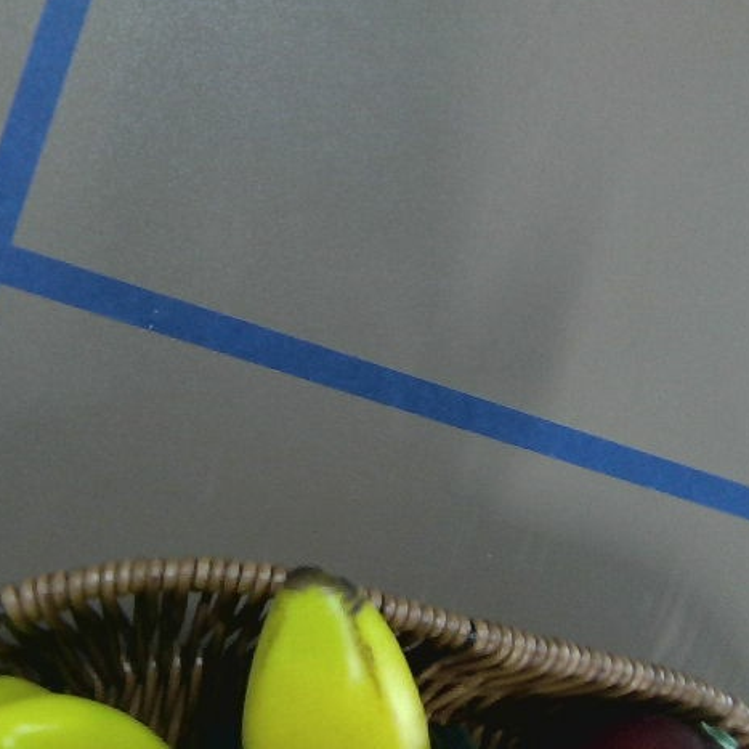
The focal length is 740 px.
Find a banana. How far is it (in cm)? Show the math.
Location: (329, 685)
Edge pixels: (254, 658), (403, 658)
Apparent size = 403 − 254 = 149 px
Physical size ≈ 3.0 cm
Depth = focal length × physical size / apparent size = 740 × 3.0 / 149 = 14.9 cm
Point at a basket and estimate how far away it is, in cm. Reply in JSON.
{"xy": [151, 637], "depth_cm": 17.7}
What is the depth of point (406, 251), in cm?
20.5
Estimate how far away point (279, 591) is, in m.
0.155
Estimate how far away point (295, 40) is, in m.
0.196
